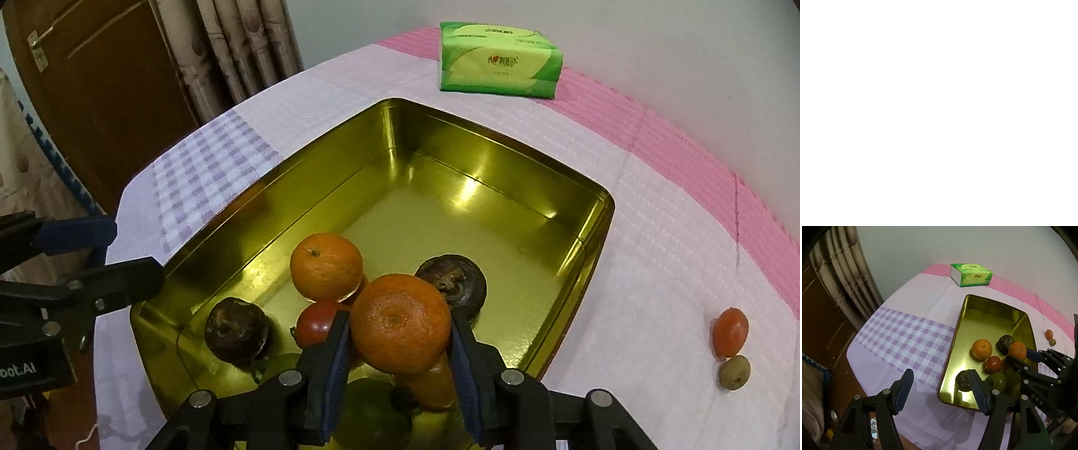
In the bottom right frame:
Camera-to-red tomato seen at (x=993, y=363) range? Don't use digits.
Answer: Seventeen centimetres.
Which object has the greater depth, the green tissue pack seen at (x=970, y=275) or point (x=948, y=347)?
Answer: The green tissue pack seen at (x=970, y=275).
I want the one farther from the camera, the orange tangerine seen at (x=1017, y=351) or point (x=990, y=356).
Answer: Point (x=990, y=356).
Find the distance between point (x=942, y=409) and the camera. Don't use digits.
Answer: Fifteen centimetres.
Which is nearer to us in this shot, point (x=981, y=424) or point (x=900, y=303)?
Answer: Point (x=981, y=424).
